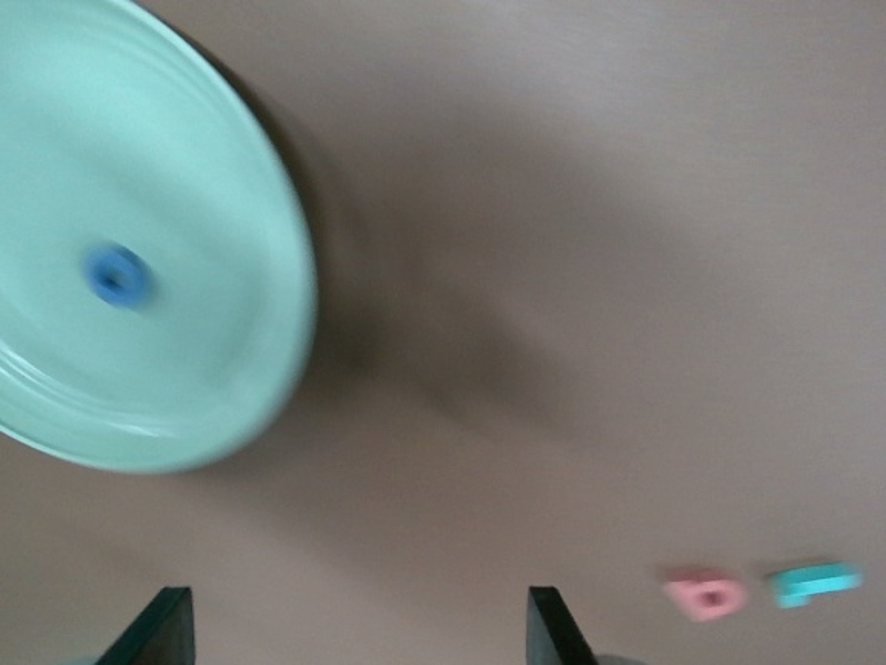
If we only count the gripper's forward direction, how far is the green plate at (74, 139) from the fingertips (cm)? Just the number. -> 7.9
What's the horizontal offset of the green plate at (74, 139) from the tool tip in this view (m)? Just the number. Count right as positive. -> -0.116
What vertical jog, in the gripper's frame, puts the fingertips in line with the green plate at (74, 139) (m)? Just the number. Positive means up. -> 0.148
